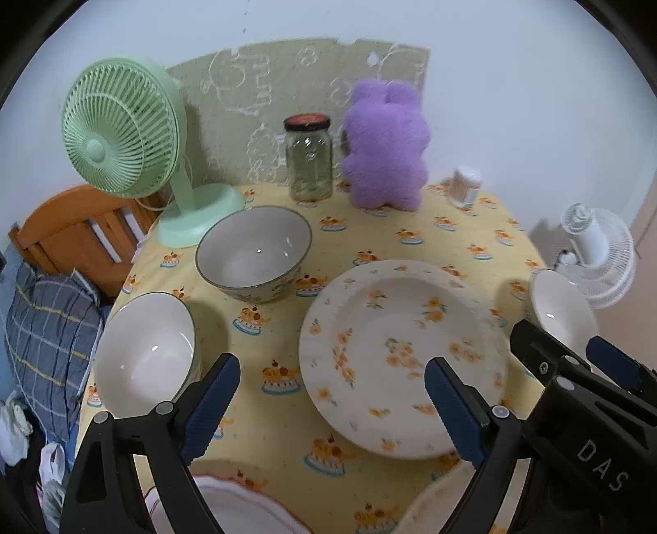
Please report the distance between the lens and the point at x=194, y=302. 281 mm
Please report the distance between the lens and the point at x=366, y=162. 344 mm
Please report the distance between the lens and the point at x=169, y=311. 205 mm
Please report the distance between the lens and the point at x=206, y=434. 72 mm
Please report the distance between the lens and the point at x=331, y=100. 342 mm
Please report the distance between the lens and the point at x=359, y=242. 345 mm
